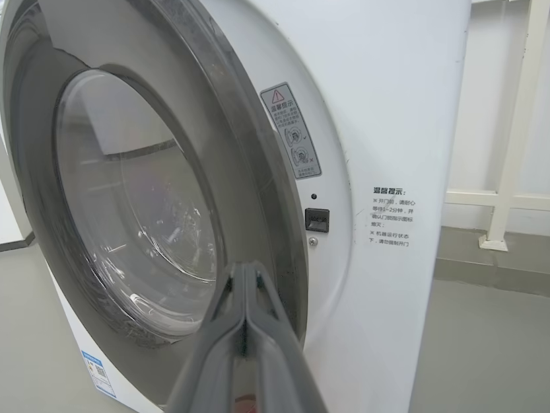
Q1. how far away is the spot at pixel (393, 199) from the camera in this shot
A1. 235 mm.

Q2. closest to cam between the spot at pixel (514, 303) and the spot at pixel (21, 388)?
A2. The spot at pixel (21, 388).

Q3. What's the straight distance from the spot at pixel (514, 303) over to the spot at pixel (21, 388)?
A3. 1154 mm.

Q4. Say the depth of the spot at pixel (455, 294).
A4. 879 mm.

Q5. Need depth of the spot at pixel (479, 92) from the camera.
A5. 908 mm.

Q6. Say how far the spot at pixel (28, 283) is from the spot at pixel (264, 162).
A6. 1234 mm.

Q7. So how far away from us is the spot at pixel (264, 162) in this picture?
A7. 154 mm.

